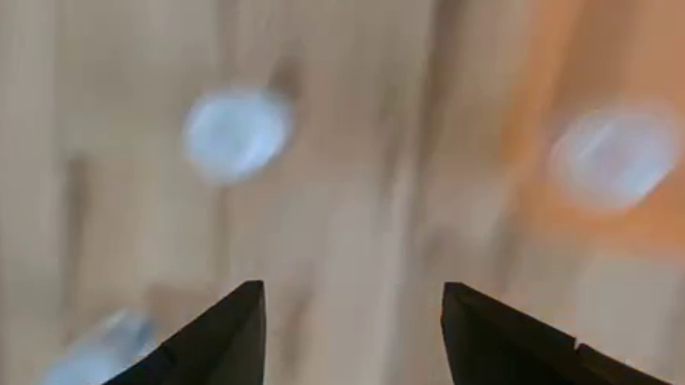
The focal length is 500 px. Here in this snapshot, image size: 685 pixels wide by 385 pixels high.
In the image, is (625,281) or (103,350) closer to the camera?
(625,281)

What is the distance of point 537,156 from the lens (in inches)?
9.41

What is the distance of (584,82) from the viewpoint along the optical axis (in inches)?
9.15

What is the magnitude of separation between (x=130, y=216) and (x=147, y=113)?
2.16 inches

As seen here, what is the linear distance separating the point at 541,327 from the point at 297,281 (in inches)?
7.28

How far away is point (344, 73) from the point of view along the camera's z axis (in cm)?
23.8

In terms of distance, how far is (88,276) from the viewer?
0.26m

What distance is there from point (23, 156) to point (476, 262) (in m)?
0.24

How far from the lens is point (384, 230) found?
9.82 inches

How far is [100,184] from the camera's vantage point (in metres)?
0.25

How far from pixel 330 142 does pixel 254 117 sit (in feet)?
0.21

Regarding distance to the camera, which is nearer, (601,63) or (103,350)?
(601,63)

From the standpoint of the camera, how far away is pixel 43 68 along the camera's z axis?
0.24 m

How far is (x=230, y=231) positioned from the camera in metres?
0.25

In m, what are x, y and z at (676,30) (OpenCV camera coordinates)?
(0.144, -0.070, 0.227)

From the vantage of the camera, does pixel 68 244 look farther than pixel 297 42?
Yes

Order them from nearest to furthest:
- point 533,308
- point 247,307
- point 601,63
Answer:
point 247,307, point 601,63, point 533,308

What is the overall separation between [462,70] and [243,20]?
104 millimetres

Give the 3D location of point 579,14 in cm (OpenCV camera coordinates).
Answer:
(10.3, -7.8, 22.8)

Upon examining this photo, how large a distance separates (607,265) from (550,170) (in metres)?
0.06

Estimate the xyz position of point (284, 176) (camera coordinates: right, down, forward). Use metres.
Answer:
(-0.029, -0.008, 0.248)

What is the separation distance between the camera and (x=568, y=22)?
22.8 centimetres

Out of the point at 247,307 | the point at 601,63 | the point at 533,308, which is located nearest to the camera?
the point at 247,307
